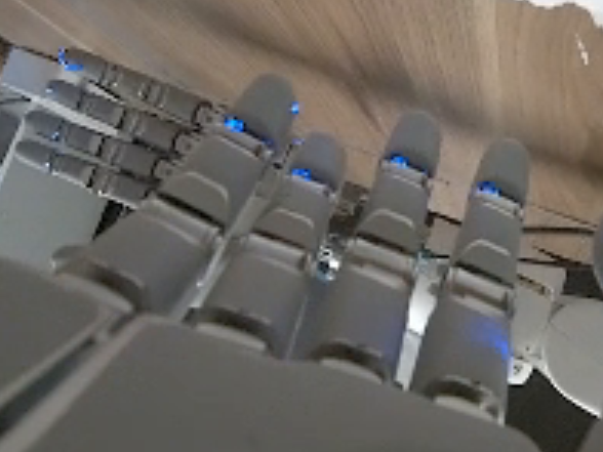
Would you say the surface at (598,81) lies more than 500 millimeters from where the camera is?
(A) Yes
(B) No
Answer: B
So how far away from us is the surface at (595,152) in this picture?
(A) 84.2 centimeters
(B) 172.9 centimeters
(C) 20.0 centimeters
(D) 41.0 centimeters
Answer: D
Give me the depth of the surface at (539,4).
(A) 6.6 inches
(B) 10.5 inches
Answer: B
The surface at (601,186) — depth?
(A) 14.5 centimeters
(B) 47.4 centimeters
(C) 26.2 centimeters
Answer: B
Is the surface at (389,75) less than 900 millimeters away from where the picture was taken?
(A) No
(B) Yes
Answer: B
